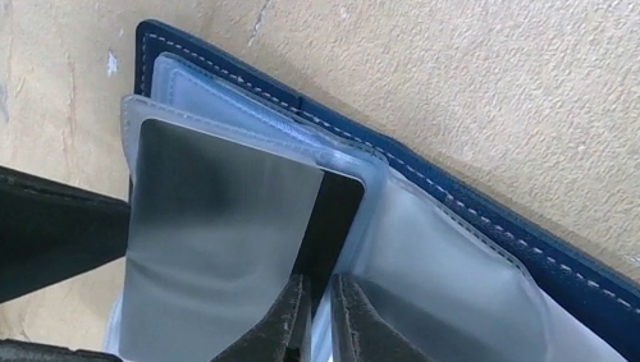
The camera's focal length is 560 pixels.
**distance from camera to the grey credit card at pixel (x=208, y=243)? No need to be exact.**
Roughly 14 cm from the viewpoint.

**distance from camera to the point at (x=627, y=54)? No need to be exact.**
Roughly 10 cm from the viewpoint.

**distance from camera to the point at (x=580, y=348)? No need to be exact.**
Roughly 11 cm from the viewpoint.

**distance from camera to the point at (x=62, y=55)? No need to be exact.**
Roughly 20 cm from the viewpoint.

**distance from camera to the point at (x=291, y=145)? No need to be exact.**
Roughly 14 cm from the viewpoint.

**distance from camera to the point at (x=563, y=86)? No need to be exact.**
Roughly 11 cm from the viewpoint.

